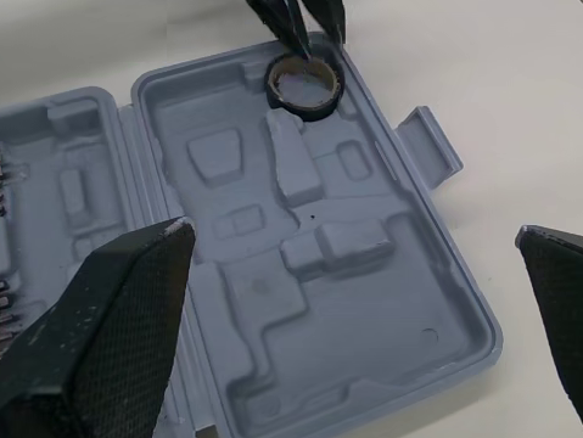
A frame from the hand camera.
Query: Estimate depth: the black tape roll at (x=304, y=85). In centimetres, please. Just the number.
Result: 26.2
Query: I wonder if point (x=331, y=88) is further away from the camera than point (x=446, y=426). (Y/N)
Result: Y
Query: How far back from the lens is point (x=236, y=264) in centimetres? Just the number.
Result: 22.0
